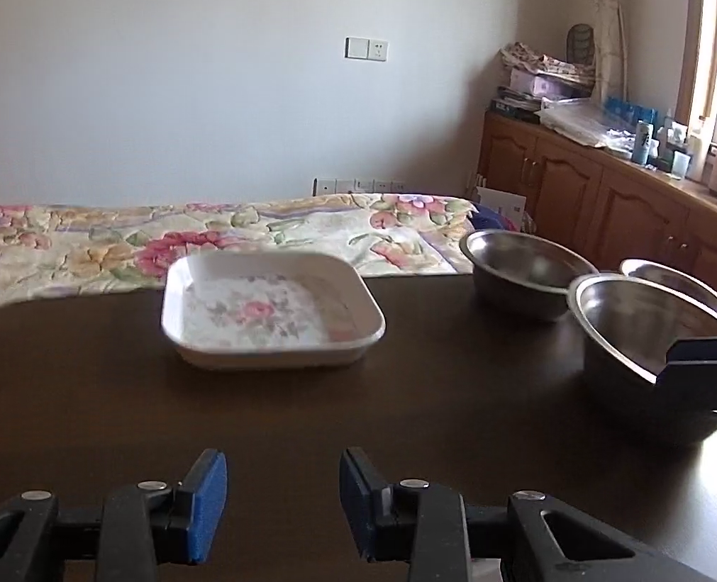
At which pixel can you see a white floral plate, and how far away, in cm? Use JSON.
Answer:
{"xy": [271, 311], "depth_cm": 37.6}

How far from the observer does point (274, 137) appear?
197.6 cm

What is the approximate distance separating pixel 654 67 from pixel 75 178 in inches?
88.99

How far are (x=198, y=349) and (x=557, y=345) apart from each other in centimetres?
26.5

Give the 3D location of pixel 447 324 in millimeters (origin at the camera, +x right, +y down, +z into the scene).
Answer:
(68, 24, 396)

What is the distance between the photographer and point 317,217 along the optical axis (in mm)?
1296

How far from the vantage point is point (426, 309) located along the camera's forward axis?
0.410 metres

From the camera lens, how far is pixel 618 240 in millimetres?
1557

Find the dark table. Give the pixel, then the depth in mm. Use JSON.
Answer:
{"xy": [138, 401], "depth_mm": 274}

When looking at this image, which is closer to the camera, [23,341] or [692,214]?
[23,341]

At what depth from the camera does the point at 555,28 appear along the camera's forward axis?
209.9cm

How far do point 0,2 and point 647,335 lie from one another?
205.6cm

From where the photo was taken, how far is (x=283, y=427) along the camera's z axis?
0.275 meters

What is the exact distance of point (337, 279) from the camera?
16.55 inches

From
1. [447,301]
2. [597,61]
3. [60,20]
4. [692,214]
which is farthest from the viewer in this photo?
[597,61]

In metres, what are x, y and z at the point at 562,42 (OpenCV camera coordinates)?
(0.972, -1.156, 2.139)

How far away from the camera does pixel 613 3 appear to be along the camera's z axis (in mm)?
1697

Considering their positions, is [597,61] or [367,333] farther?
[597,61]

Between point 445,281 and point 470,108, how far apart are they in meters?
1.931

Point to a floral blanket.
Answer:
(169, 246)
